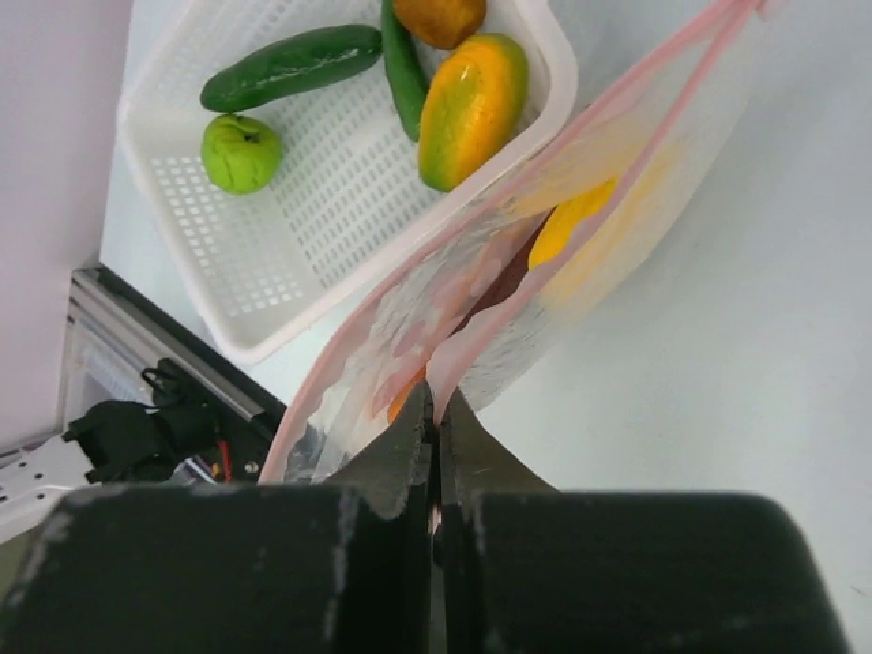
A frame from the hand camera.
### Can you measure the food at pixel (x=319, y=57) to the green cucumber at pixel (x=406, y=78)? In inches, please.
About 3.0 inches, straight-line.

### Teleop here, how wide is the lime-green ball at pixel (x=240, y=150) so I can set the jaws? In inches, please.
Just about 2.6 inches.

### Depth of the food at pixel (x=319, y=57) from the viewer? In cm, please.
Maybe 42.0 centimeters.

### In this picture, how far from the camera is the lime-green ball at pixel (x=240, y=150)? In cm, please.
Its depth is about 45.4 centimeters.

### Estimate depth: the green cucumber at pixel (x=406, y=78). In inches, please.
That's 15.9 inches.

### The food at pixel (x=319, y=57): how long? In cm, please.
That's around 15.8 centimeters.

